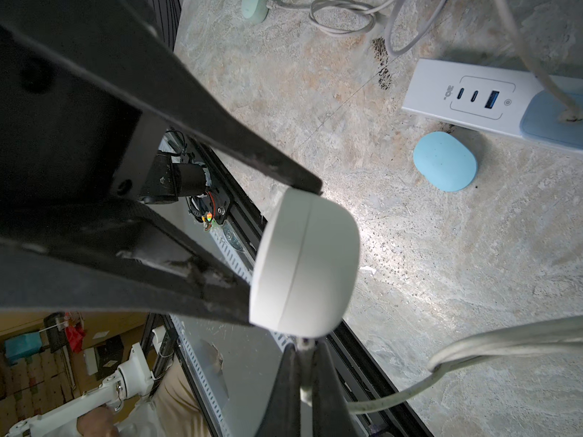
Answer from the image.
How far into the scene is pixel (x=515, y=91), counting from the camera?
Options: 7.2 inches | 12.6 inches | 22.0 inches | 38.5 inches
7.2 inches

Which is closest to the camera between pixel (x=228, y=418) and pixel (x=489, y=117)?
Options: pixel (x=489, y=117) | pixel (x=228, y=418)
pixel (x=489, y=117)

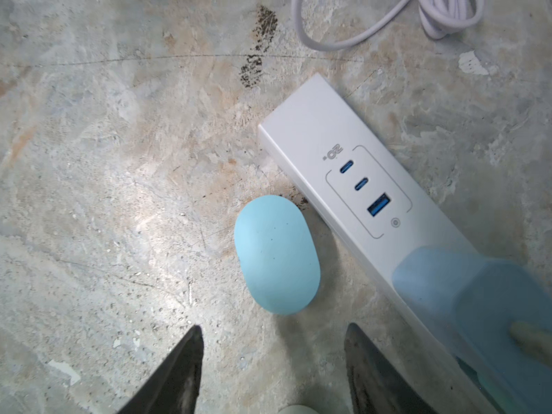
How far into the scene is pixel (x=278, y=228), counting from the camera?
Options: 4.9 inches | 8.8 inches
4.9 inches

Which is closest to the camera between pixel (x=67, y=287) and pixel (x=507, y=382)?
Options: pixel (x=67, y=287) | pixel (x=507, y=382)
pixel (x=507, y=382)

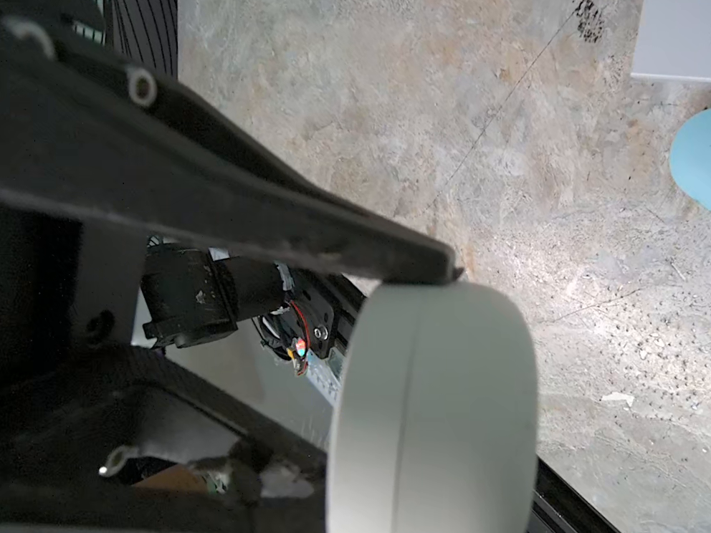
How far into the scene is pixel (x=669, y=403), counting from the camera?
Options: 10.1 inches | 6.2 inches | 2.3 inches | 3.8 inches
10.1 inches

Which is closest to the camera between pixel (x=380, y=139) and pixel (x=353, y=230)?
Options: pixel (x=353, y=230) | pixel (x=380, y=139)
pixel (x=353, y=230)

